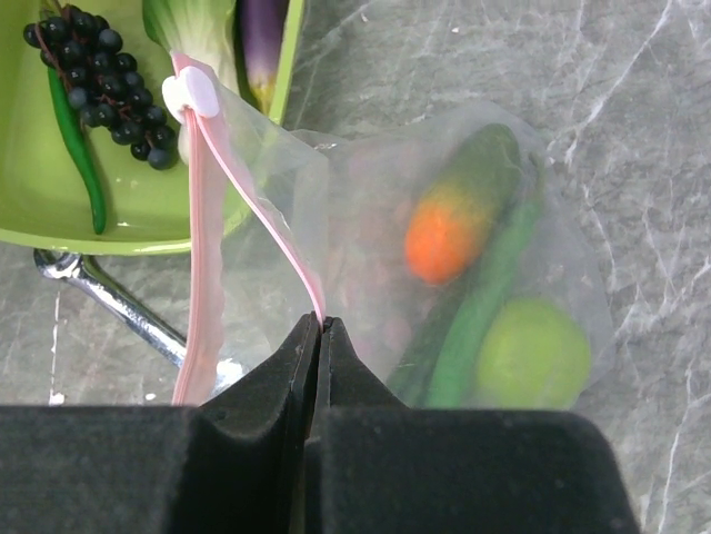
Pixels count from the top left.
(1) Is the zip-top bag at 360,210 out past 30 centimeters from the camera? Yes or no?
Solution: Yes.
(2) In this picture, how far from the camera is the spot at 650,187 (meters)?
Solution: I'd estimate 0.376 meters.
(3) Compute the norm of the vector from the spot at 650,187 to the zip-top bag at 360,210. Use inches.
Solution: Approximately 8.8 inches.
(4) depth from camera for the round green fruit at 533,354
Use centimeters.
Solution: It's about 36.4 centimeters away.
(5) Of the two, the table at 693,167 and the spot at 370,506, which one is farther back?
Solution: I think the table at 693,167.
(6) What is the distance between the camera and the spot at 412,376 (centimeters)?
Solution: The camera is 35.9 centimeters from the spot at 412,376.
